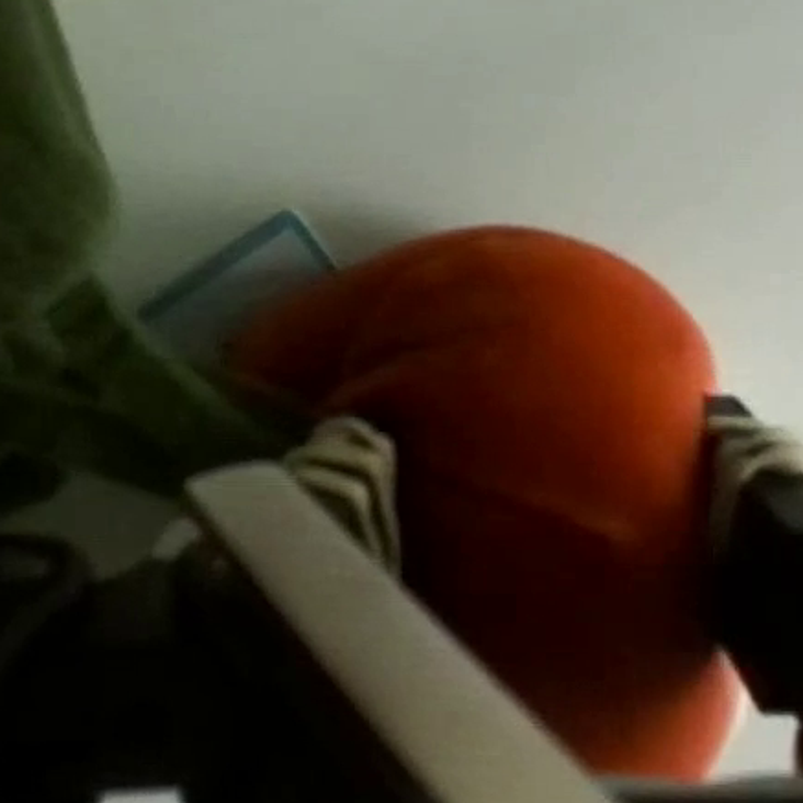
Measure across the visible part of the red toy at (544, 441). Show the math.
True span ≈ 6.5 cm
Endpoints: (392, 251), (736, 681)
Span in the image = √((736 − 392)² + (681 − 251)²) = 551 px
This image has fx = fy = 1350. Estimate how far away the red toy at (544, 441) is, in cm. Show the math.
Depth = focal length × true span / span in the image = 1350 × 6.5 / 551 = 15.9 cm
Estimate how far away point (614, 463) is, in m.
0.149
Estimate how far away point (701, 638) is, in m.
0.150
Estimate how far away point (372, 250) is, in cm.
19.5
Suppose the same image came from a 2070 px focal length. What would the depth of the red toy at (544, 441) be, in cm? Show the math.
Depth = focal length × true span / span in the image = 2070 × 6.5 / 551 = 24.4 cm
